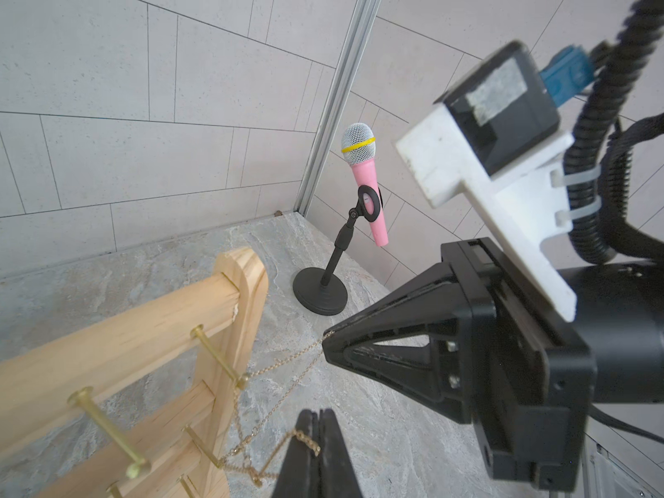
**Question:** Work out how far pixel <89, 478> is from the camera's viewpoint. Round it.
**Answer:** 0.12 meters

**Question:** in the picture how much farther away pixel <457, 349> is than pixel <593, 135>
Round it.
**Answer:** 0.03 meters

**Question:** what depth is pixel <420, 49> at
Round it.
**Answer:** 0.53 meters

